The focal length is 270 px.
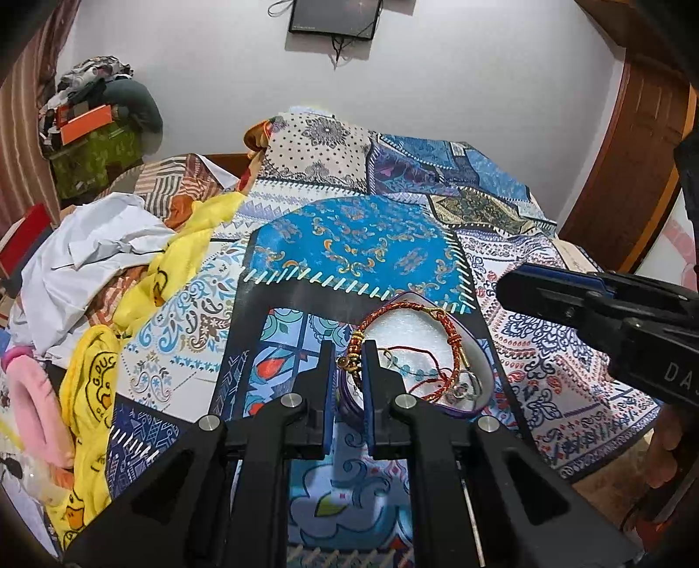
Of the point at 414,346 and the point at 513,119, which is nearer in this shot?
the point at 414,346

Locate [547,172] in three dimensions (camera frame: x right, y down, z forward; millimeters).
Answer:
(1439, -801, 1455)

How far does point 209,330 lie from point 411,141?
0.791 m

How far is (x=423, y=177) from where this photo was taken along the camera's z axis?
0.619 m

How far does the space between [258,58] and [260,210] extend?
1.126 meters

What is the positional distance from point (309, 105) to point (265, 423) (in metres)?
1.442

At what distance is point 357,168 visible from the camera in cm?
51.9

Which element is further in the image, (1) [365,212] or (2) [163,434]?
(1) [365,212]

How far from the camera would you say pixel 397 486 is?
0.388ft

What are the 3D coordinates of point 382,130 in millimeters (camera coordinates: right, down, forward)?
(172, -816, 1284)

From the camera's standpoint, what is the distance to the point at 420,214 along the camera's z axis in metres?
0.401

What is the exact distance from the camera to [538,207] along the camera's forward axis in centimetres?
65.8

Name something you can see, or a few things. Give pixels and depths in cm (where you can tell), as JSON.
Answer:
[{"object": "wooden door", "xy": [629, 153]}, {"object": "purple-rimmed jewelry tray", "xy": [474, 350], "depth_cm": 16.9}, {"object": "patchwork bedspread", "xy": [358, 240], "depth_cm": 27.2}]

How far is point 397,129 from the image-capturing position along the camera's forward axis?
128.4cm

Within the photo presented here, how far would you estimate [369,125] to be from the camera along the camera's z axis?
1.258 m

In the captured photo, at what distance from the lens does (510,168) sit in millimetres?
1456

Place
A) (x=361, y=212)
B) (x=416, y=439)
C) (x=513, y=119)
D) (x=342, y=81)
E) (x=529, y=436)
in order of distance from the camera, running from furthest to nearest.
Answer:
(x=513, y=119), (x=342, y=81), (x=361, y=212), (x=529, y=436), (x=416, y=439)

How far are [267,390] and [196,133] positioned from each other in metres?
1.536
